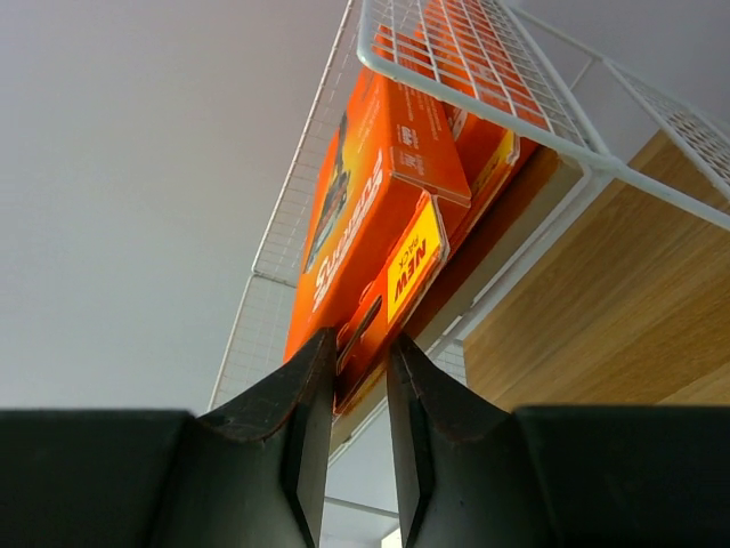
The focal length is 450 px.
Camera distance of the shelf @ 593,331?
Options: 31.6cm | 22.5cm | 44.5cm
31.6cm
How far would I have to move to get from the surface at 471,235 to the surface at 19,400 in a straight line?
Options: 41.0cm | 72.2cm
72.2cm
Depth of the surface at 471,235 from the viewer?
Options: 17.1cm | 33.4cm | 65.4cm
17.1cm
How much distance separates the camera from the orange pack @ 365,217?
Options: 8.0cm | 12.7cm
12.7cm
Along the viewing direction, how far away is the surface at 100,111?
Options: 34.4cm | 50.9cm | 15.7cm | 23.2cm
34.4cm
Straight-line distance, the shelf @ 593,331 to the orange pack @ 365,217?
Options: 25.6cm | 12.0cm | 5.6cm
25.6cm
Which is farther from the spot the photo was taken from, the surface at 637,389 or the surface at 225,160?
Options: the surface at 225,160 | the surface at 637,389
the surface at 225,160
